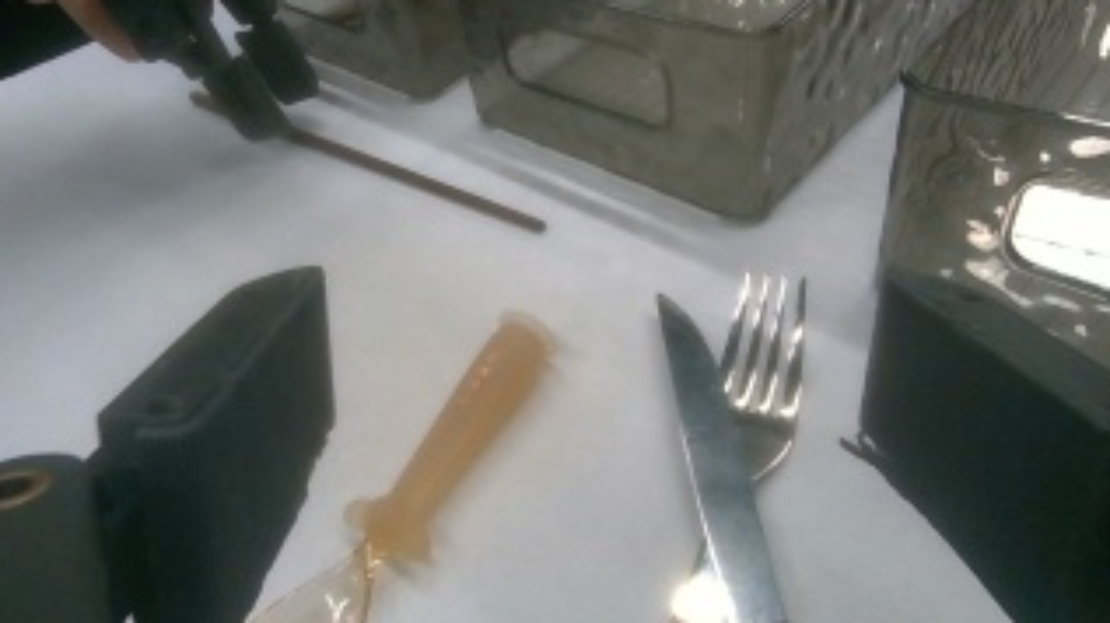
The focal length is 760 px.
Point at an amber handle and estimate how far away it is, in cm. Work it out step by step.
Pixel: (498, 379)
Endpoints: (374, 548), (547, 337)
Apparent size = √((547 − 374)² + (548 − 337)²) = 273 px
Physical size ≈ 8.1 cm
Distance = focal length × physical size / apparent size = 760 × 8.1 / 273 = 22.5 cm
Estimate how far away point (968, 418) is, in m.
0.084
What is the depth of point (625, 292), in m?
0.265
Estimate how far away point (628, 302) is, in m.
0.261
